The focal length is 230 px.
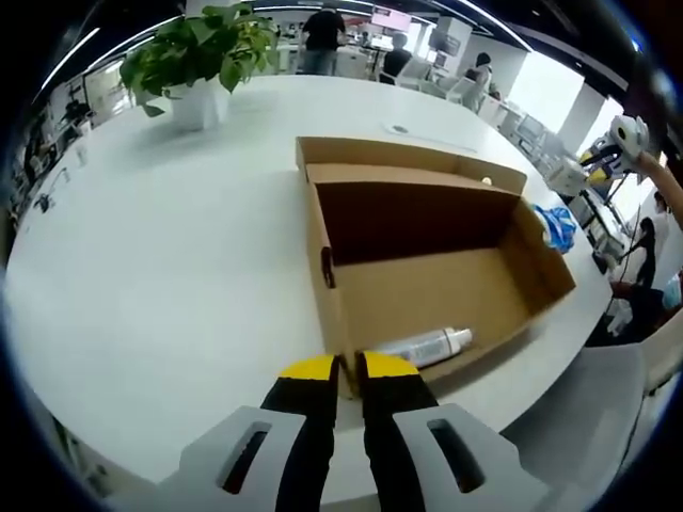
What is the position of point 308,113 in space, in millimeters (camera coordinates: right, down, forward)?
(-97, -334, 457)

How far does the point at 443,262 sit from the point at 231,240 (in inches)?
9.92

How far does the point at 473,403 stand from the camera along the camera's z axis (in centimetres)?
16.8

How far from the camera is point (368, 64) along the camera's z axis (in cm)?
219.1

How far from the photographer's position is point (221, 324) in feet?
0.579

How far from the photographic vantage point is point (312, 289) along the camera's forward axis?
215 millimetres

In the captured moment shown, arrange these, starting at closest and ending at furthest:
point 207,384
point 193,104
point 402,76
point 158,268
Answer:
1. point 207,384
2. point 158,268
3. point 193,104
4. point 402,76

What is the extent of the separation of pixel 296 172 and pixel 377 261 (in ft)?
0.604

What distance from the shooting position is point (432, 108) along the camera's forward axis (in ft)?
2.341

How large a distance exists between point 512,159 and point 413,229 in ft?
2.342

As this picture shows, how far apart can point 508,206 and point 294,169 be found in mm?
321

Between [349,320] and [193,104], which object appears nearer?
[349,320]

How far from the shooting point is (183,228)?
0.737 feet

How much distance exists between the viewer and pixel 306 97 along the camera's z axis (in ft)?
1.760

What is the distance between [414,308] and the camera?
0.219m

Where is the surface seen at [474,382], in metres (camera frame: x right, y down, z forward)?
(0.131, 0.135, 0.182)

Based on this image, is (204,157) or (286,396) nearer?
(286,396)

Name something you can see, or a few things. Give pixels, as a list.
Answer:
- green potted plant (203, 53)
